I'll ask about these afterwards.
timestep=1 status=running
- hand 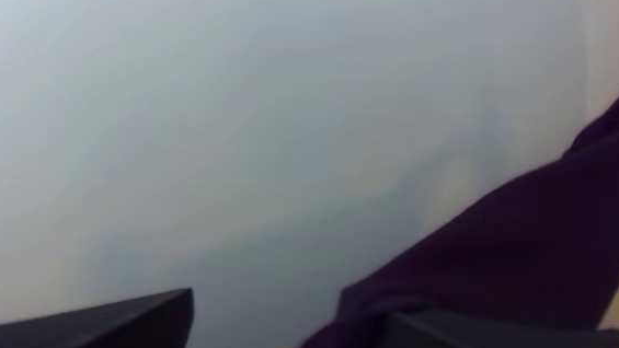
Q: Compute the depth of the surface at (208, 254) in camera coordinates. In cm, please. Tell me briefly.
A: The surface at (208, 254) sits about 58.0 centimeters away.
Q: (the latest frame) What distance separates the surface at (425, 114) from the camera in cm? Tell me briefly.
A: 67.6 centimeters from the camera.
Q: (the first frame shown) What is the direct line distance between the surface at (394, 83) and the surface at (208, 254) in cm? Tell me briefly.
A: roughly 42.3 centimeters
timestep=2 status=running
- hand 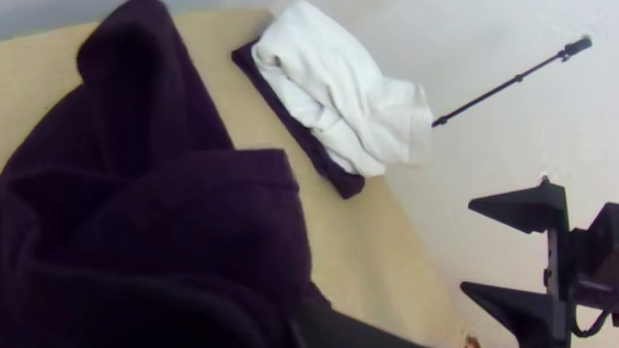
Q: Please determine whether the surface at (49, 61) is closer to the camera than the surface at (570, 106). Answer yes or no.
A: yes
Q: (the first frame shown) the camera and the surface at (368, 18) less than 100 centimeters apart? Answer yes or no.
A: yes
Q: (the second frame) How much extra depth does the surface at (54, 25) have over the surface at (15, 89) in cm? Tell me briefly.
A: Just about 19.1 centimeters.
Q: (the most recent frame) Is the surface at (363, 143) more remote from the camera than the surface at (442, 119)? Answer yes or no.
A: no
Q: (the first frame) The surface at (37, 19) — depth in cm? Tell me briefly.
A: Around 37.6 centimeters.
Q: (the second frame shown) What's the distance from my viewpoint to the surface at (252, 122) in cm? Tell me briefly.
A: That's 47.1 centimeters.
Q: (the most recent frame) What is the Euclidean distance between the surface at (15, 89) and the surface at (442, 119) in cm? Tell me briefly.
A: Looks like 118.7 centimeters.
